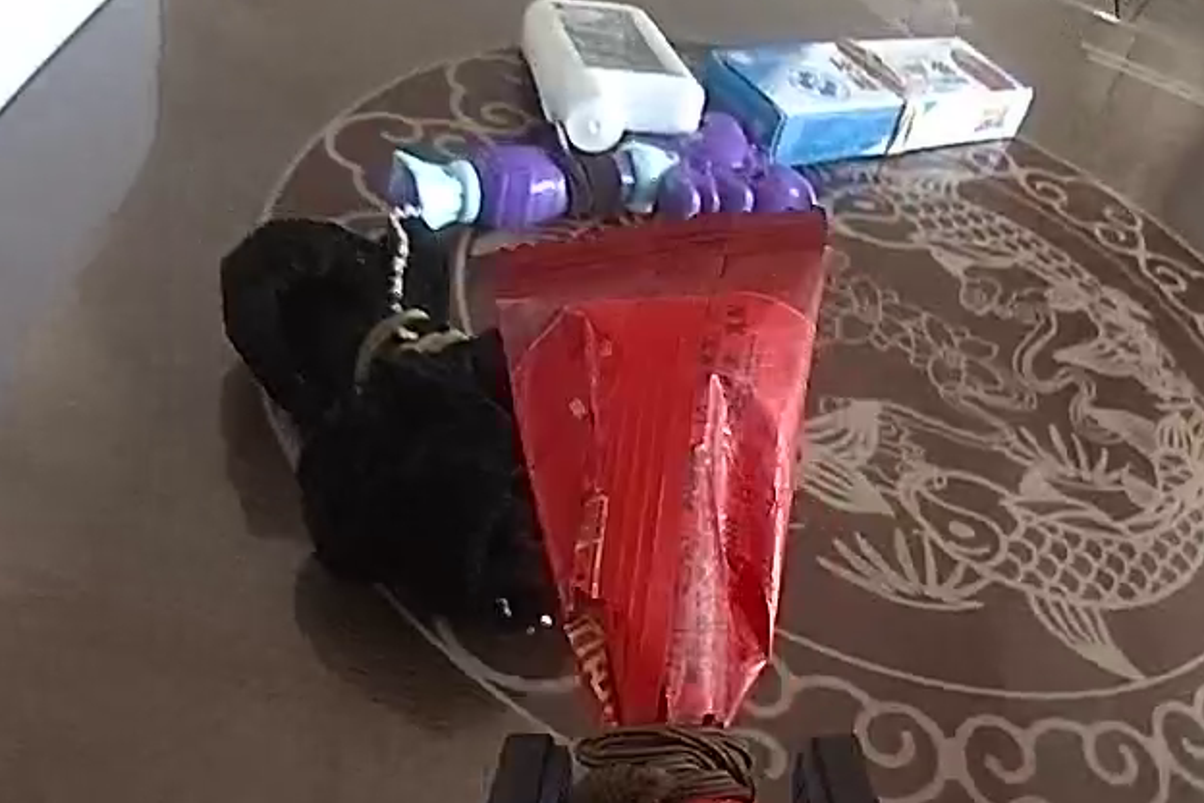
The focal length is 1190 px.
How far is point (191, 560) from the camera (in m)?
0.244
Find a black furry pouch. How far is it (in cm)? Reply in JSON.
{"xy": [371, 427], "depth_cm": 23.0}
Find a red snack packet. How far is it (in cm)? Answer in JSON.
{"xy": [670, 446], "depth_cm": 12.9}
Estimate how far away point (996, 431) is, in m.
0.301
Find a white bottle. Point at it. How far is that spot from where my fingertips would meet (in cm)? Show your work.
Where the fingertips would meet: pixel (663, 781), depth ≈ 13.1 cm
White bottle: pixel (612, 70), depth ≈ 34.3 cm
Forward = object depth − fingertip depth = 34.3 − 13.1 = 21.2 cm
Right of the fingertips ≈ -1.6 cm
Down from the fingertips ≈ -15.5 cm
Total distance = √(forward² + right² + down²) = √(21.2² + (-1.6)² + (-15.5)²) = 26.3 cm
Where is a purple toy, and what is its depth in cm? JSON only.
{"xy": [602, 186], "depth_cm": 33.2}
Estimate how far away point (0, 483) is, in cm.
24.2
